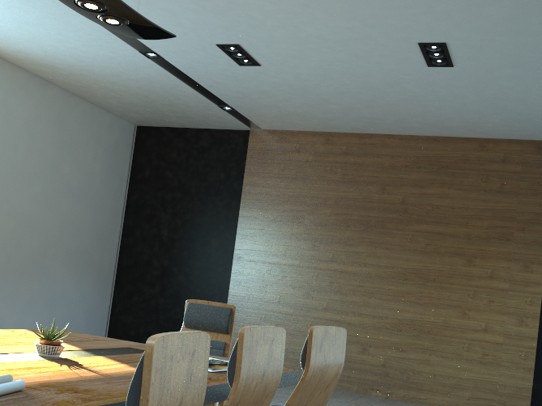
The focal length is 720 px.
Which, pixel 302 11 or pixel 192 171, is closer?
pixel 302 11

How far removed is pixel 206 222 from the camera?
1130cm

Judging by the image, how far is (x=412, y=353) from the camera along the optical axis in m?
9.77

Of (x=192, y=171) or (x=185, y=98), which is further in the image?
(x=192, y=171)

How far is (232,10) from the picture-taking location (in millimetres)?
6588

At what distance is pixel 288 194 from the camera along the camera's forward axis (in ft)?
35.4

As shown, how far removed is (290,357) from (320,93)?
3927 millimetres

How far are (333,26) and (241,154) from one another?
4831 millimetres

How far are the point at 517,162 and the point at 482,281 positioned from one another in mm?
1665

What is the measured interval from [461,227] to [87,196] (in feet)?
18.1

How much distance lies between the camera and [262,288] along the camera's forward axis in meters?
10.7

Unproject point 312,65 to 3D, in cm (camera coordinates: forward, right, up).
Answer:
(783, 44, 147)

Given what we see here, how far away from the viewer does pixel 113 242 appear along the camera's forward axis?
38.2 feet

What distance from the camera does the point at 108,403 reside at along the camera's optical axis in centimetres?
237

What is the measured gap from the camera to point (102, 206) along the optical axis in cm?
1131

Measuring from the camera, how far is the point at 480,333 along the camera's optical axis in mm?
9517

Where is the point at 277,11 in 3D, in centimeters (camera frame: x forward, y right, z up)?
(648, 6, 169)

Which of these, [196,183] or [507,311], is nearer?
[507,311]

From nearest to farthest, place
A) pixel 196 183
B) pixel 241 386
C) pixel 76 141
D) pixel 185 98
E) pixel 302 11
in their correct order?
pixel 241 386, pixel 302 11, pixel 185 98, pixel 76 141, pixel 196 183

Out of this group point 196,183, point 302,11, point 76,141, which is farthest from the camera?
point 196,183

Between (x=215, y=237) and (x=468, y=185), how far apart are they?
3893 millimetres

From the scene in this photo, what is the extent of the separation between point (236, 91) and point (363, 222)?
106 inches

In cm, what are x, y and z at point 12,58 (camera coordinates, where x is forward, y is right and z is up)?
(902, -321, 179)
